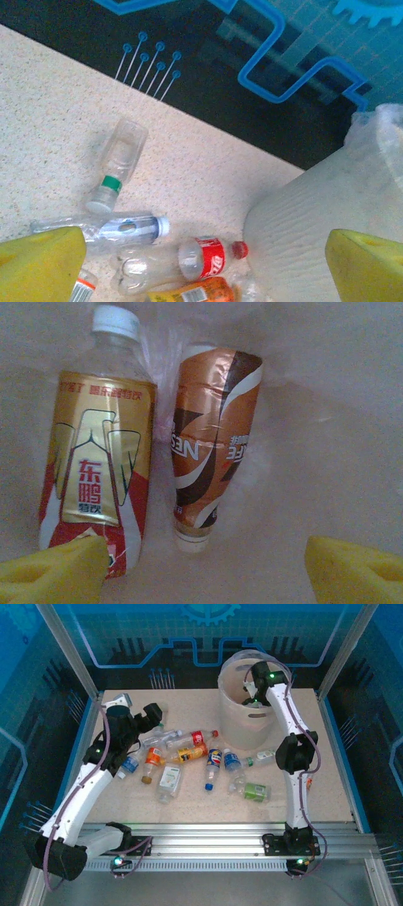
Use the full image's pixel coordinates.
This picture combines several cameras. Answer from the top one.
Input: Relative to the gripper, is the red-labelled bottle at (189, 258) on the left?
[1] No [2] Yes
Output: [2] Yes
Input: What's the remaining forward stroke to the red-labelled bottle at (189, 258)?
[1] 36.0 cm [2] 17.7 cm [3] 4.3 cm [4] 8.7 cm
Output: [2] 17.7 cm
